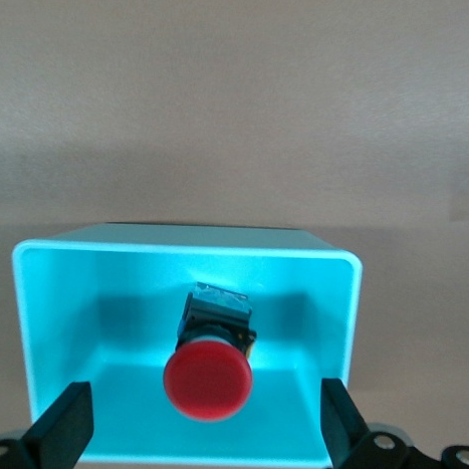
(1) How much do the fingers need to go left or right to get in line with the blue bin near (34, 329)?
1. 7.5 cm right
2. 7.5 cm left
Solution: 2
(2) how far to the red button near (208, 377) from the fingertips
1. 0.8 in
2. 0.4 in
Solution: 2
